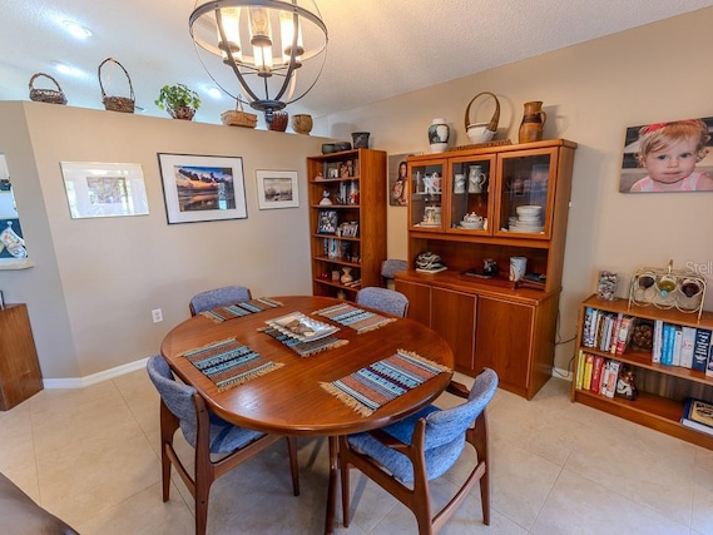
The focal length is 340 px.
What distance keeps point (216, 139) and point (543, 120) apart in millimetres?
2645

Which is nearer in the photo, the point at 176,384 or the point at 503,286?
the point at 176,384

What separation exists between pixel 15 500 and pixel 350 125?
12.4 feet

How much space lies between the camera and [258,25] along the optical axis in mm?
1268

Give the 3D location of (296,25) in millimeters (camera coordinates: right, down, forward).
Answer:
(-205, -823, 1168)

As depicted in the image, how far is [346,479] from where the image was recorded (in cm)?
145

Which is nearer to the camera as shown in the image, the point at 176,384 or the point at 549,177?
the point at 176,384

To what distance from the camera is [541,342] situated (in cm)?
240

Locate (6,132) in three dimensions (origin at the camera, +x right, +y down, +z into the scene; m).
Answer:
(-2.33, -0.90, 2.30)

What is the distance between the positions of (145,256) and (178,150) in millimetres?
930

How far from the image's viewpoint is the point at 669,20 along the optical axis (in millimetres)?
1917

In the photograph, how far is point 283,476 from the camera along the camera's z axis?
1.81 meters

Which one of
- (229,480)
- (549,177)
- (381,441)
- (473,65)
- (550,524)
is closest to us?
(381,441)

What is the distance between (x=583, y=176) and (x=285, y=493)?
8.71ft

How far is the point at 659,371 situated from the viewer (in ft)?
6.56

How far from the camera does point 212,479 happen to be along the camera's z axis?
4.30 ft

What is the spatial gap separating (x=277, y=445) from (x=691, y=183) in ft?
9.31

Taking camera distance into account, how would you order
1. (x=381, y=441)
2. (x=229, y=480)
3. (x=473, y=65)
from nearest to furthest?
(x=381, y=441) → (x=229, y=480) → (x=473, y=65)

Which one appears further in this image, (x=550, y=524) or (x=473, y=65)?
(x=473, y=65)

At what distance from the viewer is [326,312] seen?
2.09 metres

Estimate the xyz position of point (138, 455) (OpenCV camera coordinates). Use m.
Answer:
(-1.25, 1.08, 1.97)

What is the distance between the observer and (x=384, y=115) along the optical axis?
11.4ft

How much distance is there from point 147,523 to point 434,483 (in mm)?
1358
